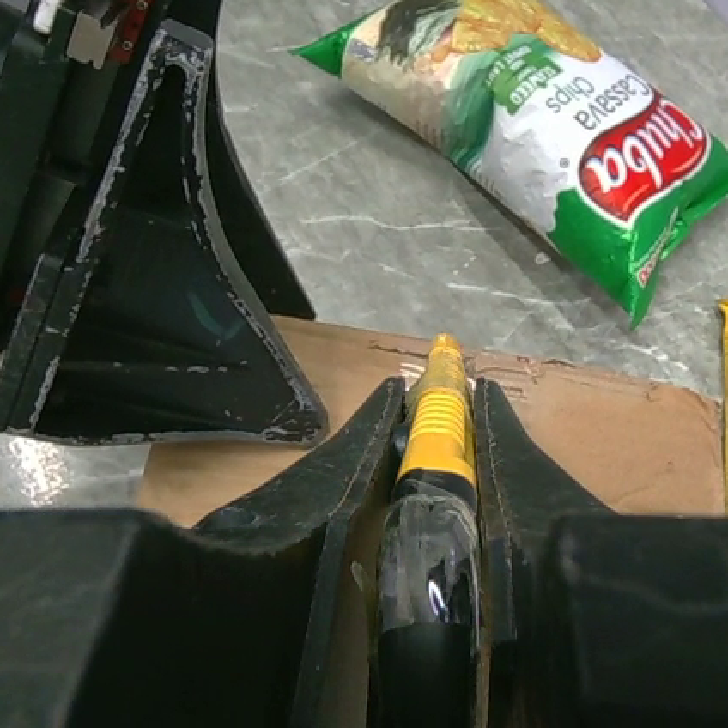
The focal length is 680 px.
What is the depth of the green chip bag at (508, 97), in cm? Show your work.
Physical size ~ 23.2 cm
Opposite edges: (392, 4), (684, 238)
Size in pixels = sqrt((684 - 392)**2 + (238 - 4)**2) = 374 px
Distance from the camera = focal length * physical size / size in pixels = 680 * 23.2 / 374 = 42.2 cm
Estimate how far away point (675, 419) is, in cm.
23.3
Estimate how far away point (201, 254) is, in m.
0.16
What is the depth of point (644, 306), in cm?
39.2
